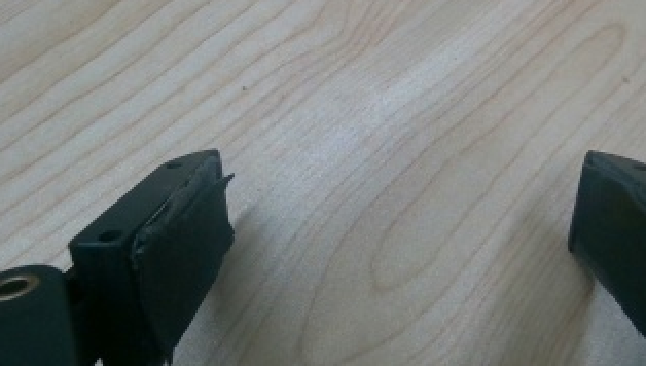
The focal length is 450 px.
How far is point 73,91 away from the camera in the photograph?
0.127 meters

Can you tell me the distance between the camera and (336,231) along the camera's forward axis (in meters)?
0.103

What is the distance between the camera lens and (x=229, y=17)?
0.438 feet

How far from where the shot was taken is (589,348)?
0.088 m

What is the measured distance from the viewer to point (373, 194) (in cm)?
10.6

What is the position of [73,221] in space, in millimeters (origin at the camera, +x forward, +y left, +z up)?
(110, 58, -9)

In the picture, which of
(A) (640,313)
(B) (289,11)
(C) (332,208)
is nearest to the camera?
(A) (640,313)

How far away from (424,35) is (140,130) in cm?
8.1

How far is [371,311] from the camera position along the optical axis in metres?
0.095

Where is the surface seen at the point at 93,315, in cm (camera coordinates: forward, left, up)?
(6.6, 3.2, -1.9)

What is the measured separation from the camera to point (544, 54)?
4.72 inches

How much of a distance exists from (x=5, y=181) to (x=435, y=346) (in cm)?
10.9

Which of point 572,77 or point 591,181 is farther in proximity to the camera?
point 572,77

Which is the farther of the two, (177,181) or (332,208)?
(332,208)

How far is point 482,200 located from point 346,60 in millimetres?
53

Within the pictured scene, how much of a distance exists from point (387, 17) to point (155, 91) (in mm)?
68

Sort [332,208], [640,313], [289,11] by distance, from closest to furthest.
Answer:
[640,313]
[332,208]
[289,11]

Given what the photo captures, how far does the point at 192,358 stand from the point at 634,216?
0.087m

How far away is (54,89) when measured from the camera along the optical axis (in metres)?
0.127

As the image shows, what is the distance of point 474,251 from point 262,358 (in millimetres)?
51

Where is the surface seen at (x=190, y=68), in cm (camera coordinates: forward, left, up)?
(12.7, 3.6, 3.1)

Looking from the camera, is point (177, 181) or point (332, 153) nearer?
point (177, 181)

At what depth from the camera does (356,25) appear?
12.9 centimetres
